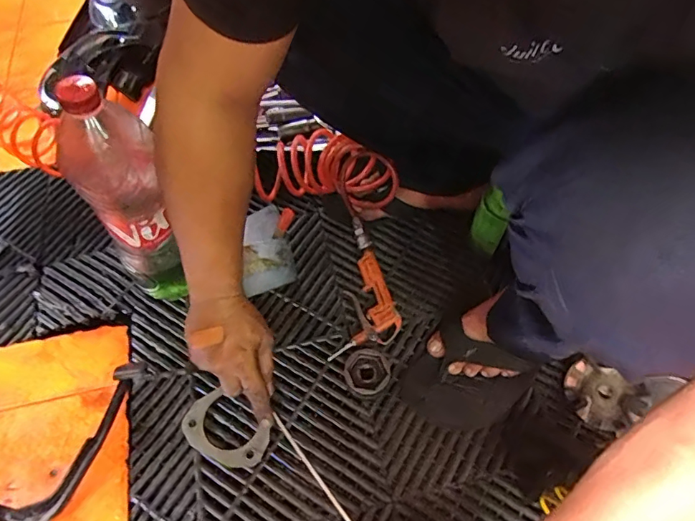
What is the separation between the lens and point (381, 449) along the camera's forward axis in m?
0.55

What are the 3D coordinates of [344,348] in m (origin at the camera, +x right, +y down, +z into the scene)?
(-0.004, 0.110, 0.603)

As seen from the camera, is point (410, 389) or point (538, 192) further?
point (410, 389)

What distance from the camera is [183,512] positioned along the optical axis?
1.705 feet

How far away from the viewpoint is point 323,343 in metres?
0.62

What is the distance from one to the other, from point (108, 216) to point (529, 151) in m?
0.39

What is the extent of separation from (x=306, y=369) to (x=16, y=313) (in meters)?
0.41

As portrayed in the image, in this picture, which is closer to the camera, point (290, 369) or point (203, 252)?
point (203, 252)

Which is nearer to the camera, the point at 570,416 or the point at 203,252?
the point at 203,252

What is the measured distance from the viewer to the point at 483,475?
21.04 inches

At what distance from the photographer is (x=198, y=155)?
1.295 feet

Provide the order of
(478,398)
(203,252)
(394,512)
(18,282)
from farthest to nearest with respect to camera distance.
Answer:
(18,282) > (478,398) > (394,512) > (203,252)

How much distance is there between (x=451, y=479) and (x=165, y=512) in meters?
0.31

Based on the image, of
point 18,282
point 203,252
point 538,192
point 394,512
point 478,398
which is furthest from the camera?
point 18,282

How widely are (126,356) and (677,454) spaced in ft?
1.91

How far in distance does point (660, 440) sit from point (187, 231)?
1.321 ft

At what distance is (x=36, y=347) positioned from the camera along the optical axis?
2.037 feet

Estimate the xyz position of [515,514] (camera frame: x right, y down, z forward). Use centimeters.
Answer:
(17.7, 26.8, 50.8)

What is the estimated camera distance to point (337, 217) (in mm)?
735

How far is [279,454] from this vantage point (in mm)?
555

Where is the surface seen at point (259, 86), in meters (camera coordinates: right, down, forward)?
(-0.070, -0.138, 0.383)

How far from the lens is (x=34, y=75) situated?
0.95 meters

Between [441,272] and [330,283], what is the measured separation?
15.8 centimetres
